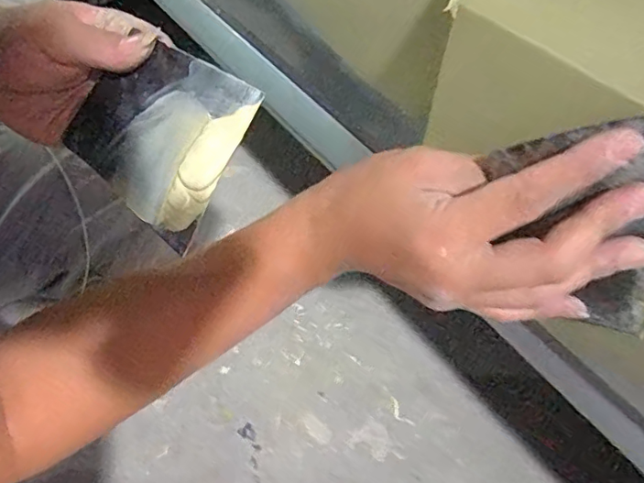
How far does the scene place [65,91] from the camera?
0.274 metres

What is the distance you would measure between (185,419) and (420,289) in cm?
45.2

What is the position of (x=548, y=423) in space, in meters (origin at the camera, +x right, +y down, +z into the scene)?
(0.249, 0.207, 0.655)

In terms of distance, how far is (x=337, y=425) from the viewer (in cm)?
63.9

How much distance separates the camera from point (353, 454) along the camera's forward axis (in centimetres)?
62.2

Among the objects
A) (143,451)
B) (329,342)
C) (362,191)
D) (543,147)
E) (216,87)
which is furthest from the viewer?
(329,342)

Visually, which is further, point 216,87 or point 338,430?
point 338,430

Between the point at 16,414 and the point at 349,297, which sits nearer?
the point at 16,414

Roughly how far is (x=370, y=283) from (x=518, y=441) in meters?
0.251

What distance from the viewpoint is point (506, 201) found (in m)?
0.249

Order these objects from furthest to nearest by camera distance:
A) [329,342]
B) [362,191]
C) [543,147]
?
1. [329,342]
2. [362,191]
3. [543,147]

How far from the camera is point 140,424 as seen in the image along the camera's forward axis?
60.9 cm

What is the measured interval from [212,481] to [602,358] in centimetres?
42.1

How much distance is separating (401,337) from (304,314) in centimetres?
12.7

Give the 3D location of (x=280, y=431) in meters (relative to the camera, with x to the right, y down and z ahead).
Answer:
(-0.052, 0.225, 0.628)

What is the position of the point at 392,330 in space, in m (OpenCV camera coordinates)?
(0.086, 0.116, 0.715)

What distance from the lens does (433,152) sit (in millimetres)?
278

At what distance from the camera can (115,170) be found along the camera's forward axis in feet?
0.827

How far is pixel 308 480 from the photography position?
23.61 inches

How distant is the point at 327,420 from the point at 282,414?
0.053 m

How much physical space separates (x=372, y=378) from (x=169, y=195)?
20.22 inches

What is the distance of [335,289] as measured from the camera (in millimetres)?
745

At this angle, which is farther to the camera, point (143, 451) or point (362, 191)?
point (143, 451)
